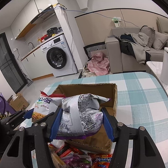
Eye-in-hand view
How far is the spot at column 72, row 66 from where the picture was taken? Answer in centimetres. 155 centimetres
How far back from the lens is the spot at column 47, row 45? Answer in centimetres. 136 centimetres
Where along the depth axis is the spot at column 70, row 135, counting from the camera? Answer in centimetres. 9 centimetres
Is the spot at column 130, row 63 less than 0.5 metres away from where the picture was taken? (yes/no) no
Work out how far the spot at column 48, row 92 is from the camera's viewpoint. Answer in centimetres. 47 centimetres
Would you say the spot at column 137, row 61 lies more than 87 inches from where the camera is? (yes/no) no
